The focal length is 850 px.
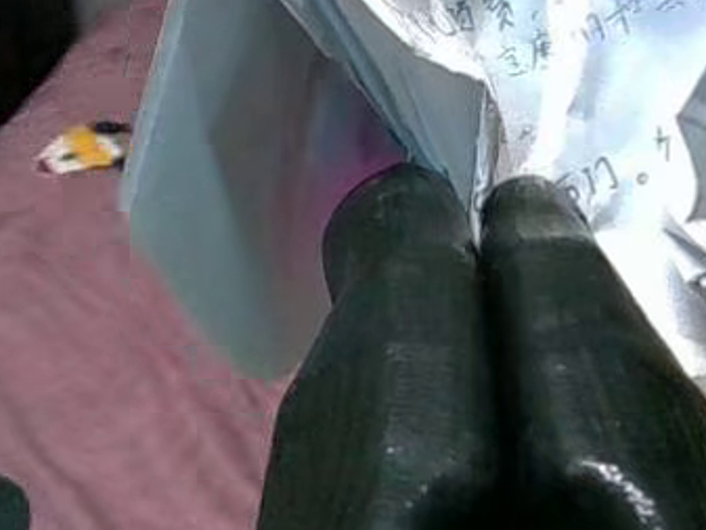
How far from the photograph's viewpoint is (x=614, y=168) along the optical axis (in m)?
0.125

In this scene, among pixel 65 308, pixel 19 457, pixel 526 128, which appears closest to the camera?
pixel 526 128

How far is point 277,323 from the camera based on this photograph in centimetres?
11.7

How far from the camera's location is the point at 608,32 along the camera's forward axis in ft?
0.427

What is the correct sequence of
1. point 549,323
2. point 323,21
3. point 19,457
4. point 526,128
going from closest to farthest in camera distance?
point 549,323 < point 323,21 < point 526,128 < point 19,457

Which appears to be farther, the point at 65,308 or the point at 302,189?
the point at 65,308

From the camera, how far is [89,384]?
0.645m

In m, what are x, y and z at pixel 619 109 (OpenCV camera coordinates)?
(0.041, -0.024, 0.127)

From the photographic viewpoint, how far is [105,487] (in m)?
0.565

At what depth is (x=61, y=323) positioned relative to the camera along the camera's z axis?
2.309 feet

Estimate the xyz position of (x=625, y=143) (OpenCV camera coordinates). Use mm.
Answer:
(41, -18, 126)

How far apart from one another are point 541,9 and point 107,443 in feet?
1.738

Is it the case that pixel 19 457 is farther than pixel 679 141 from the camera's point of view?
Yes

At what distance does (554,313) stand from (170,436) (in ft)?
1.826

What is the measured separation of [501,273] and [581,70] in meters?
0.063

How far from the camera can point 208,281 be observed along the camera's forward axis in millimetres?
112

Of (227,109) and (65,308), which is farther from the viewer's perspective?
(65,308)

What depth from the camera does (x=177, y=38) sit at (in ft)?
0.318

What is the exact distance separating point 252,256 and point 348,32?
0.108 ft

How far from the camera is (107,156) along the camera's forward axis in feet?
3.049

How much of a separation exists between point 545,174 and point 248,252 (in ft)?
0.141

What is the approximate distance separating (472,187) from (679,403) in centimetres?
4.1

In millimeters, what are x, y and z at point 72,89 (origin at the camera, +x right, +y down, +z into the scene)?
(-345, -217, 1052)
